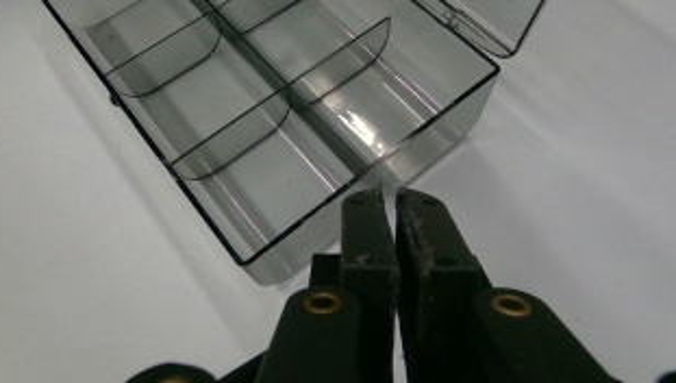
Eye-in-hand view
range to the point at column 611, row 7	24.8 cm
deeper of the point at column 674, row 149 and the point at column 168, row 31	The point at column 168, row 31
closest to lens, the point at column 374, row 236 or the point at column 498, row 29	The point at column 374, row 236
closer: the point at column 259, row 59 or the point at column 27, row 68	The point at column 259, row 59
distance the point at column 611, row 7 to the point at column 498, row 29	6.3 cm
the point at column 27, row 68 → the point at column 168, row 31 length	7.7 cm
